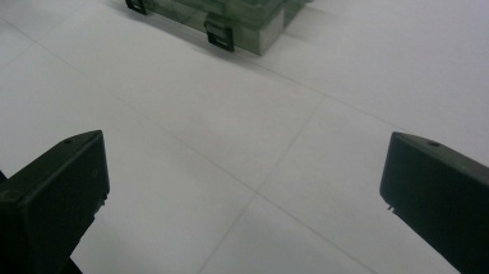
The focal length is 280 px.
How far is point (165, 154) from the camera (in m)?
0.213
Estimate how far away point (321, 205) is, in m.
0.174
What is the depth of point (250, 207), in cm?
18.2
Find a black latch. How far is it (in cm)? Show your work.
Location: (217, 26)
Edge pixels: (215, 14), (222, 47)
Apparent size = √((222 − 215)² + (47 − 14)²) = 34 px
Real size ≈ 2.8 cm
Distance = focal length × real size ÷ apparent size = 280 × 2.8 ÷ 34 = 23.1 cm
